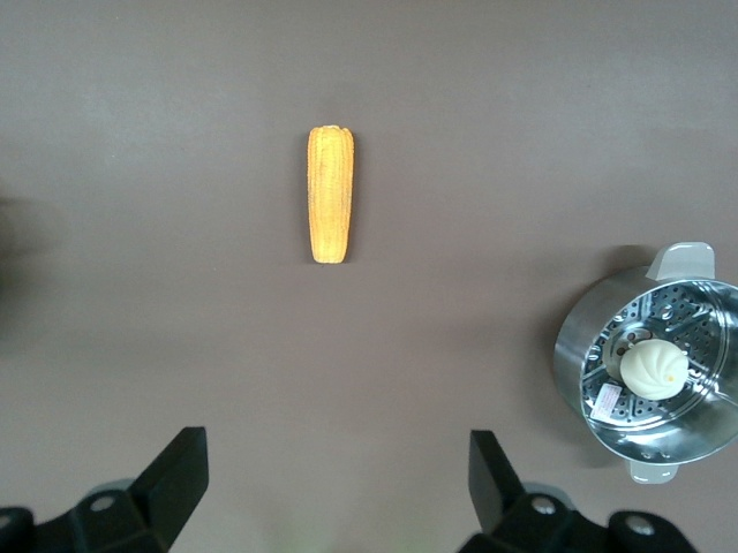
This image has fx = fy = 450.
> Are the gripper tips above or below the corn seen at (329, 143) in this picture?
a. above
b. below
b
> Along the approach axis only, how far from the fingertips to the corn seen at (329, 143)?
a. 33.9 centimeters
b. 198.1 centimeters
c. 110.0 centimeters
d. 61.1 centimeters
a
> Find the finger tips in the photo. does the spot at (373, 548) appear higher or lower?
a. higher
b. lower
b
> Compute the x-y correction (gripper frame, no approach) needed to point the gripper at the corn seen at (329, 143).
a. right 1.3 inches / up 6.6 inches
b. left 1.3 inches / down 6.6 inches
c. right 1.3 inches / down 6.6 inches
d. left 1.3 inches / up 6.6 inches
d
